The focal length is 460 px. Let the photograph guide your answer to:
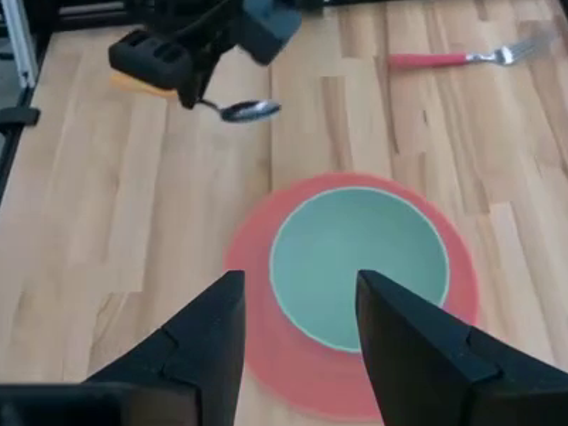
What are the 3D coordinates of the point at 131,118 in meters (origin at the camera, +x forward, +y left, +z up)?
(0.582, 0.198, 0.123)

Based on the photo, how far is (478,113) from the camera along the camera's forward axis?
21.74 inches

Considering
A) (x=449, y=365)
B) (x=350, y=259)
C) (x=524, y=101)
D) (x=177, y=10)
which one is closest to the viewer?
(x=449, y=365)

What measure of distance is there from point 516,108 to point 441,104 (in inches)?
3.40

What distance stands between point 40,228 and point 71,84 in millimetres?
220

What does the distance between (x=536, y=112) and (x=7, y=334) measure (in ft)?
2.099

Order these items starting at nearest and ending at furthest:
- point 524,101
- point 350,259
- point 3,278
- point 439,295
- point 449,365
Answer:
point 449,365 → point 439,295 → point 350,259 → point 3,278 → point 524,101

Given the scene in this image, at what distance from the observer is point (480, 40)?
23.83 inches

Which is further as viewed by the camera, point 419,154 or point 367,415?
point 419,154

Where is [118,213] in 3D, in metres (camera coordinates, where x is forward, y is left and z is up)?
(0.521, 0.192, 0.000)

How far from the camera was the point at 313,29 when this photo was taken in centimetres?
63.3

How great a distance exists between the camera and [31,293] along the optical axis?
48.1 centimetres

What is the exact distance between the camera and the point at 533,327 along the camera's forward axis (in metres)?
0.438

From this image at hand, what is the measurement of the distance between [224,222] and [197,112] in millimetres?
163

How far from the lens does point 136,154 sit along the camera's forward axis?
555 mm

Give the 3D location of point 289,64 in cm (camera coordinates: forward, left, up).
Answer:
(60.6, -0.7, 19.7)

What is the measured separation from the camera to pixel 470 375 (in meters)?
0.063

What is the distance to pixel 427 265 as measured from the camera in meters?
0.418

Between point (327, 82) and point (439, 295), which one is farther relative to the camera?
point (327, 82)

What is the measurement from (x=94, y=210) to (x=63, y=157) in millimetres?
94

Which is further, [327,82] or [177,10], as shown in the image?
[327,82]

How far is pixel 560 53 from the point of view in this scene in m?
0.587
